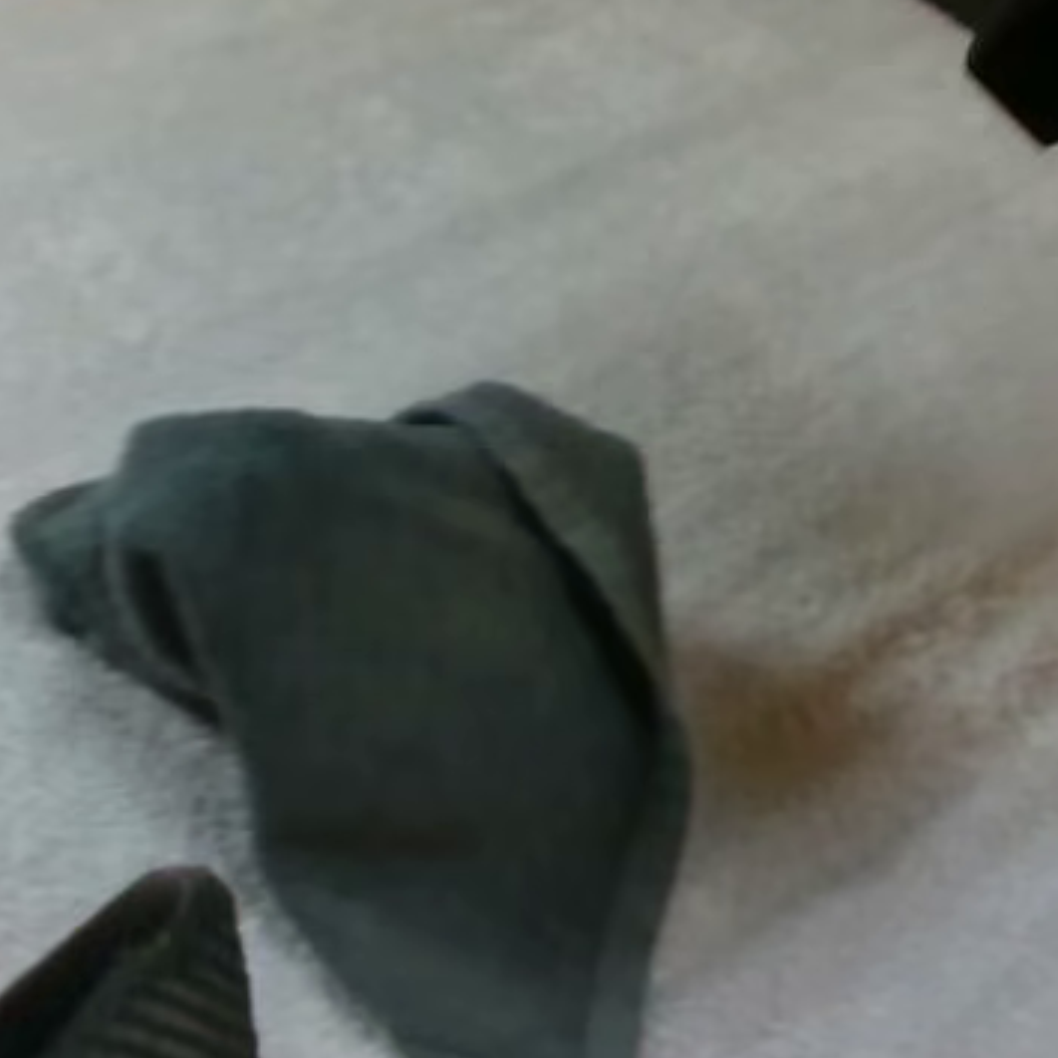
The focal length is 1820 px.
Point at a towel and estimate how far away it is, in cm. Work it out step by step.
Pixel: (413, 608)
Edges: (264, 862), (652, 552)
Size in pixels = sqrt((652 - 264)**2 + (862 - 552)**2) = 497 px
Real size ~ 12.2 cm
Depth = focal length * real size / size in pixels = 1820 * 12.2 / 497 = 44.7 cm
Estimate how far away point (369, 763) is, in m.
0.437
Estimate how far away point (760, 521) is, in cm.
57.8
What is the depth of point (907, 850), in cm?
49.6
